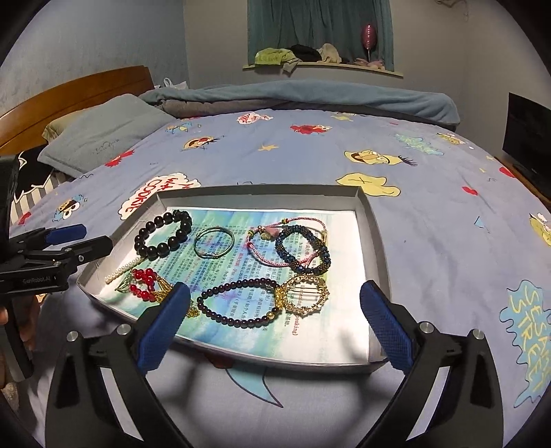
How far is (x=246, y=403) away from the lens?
101 millimetres

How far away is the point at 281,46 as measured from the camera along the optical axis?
181.9 cm

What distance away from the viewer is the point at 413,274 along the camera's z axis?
0.164 meters

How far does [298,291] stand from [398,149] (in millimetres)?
461

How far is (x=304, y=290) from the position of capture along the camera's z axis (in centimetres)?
17.2

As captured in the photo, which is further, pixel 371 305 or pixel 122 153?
pixel 122 153

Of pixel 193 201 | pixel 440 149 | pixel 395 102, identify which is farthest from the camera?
pixel 395 102

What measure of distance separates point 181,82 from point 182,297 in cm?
241.9

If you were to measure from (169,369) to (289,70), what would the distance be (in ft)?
7.382

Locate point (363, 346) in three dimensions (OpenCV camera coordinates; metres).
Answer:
(0.065, 0.086, 0.124)

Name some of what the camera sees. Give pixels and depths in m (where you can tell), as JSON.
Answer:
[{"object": "grey pillow", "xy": [103, 138], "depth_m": 0.611}, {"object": "grey tray", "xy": [375, 234], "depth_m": 0.170}, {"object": "black bead bracelet", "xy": [152, 227]}, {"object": "wooden headboard", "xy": [69, 93]}, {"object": "purple bead bracelet", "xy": [238, 284]}, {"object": "thin green bangle", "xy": [215, 230]}]

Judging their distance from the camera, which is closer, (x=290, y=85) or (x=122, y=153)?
(x=122, y=153)

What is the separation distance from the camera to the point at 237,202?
0.273 meters

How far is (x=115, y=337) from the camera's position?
55 mm

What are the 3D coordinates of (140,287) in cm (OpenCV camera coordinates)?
(-14.1, 6.6, 18.7)

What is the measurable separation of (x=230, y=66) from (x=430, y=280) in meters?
2.402

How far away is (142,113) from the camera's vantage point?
2.799 feet

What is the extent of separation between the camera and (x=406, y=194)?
0.270 metres
